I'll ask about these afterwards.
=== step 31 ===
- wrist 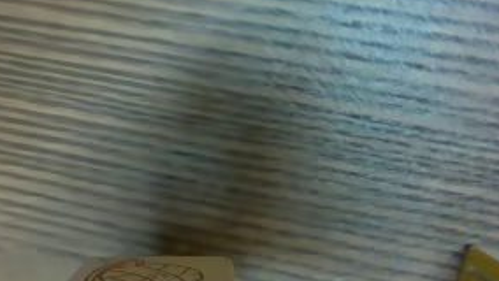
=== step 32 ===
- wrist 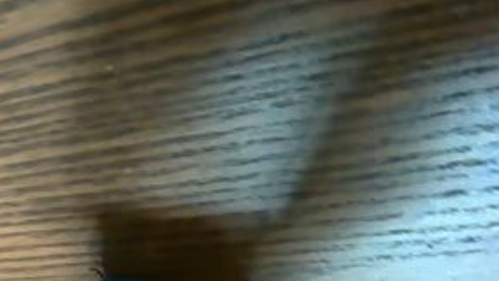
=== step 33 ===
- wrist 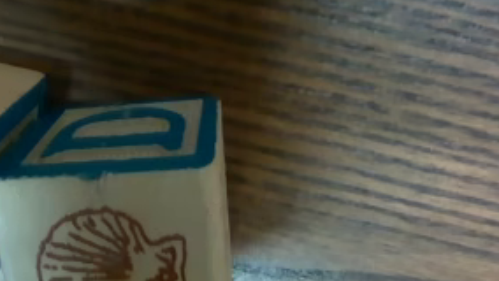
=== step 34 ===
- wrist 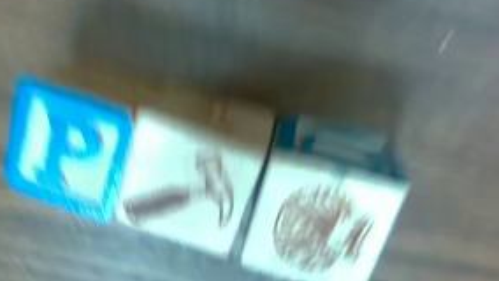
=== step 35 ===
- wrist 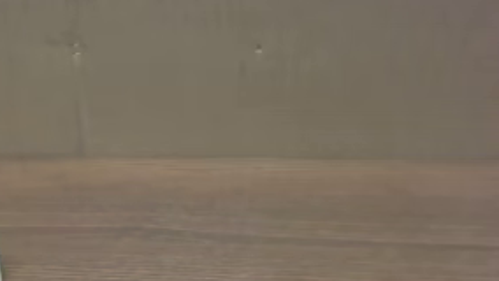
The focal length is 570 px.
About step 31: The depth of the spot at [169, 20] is 5.5 in.
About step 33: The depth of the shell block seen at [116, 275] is 2.8 in.
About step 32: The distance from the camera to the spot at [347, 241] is 3.7 in.
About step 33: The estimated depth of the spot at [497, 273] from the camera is 4.3 in.
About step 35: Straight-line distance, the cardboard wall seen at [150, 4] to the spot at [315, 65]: 7.0 in.
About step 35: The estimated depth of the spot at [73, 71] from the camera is 23.6 in.
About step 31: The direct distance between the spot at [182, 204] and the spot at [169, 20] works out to 1.8 in.
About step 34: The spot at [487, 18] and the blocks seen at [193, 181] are 3.0 in apart.
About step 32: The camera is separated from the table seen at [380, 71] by 3.0 in.
